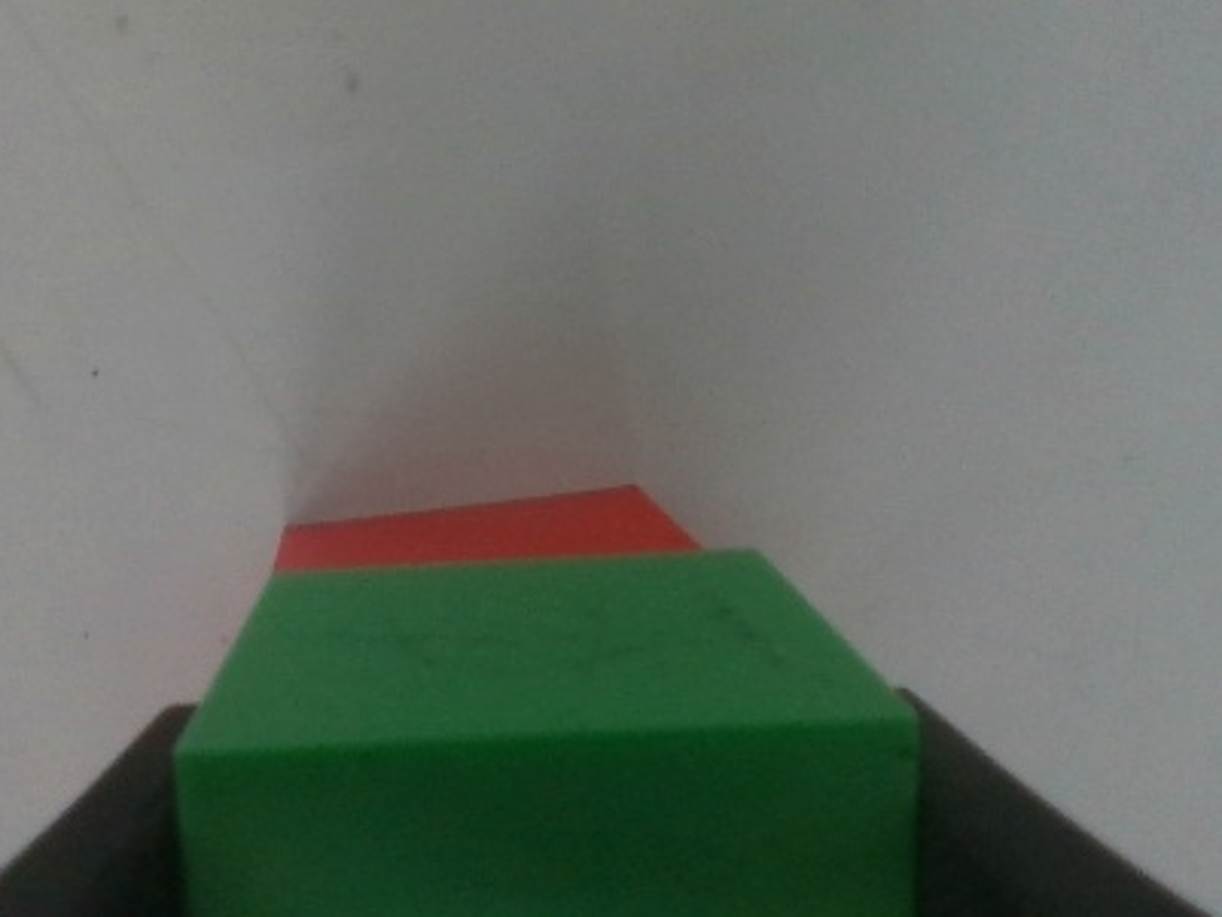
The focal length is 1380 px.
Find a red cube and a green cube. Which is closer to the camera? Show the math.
Red cube: at (489, 531), depth ≈ 18.5 cm
Green cube: at (553, 796), depth ≈ 10.0 cm
Comparison: 10.0 < 18.5
Answer: green cube
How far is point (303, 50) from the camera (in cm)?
17.8
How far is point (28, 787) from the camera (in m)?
0.189
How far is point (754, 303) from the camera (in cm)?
19.0
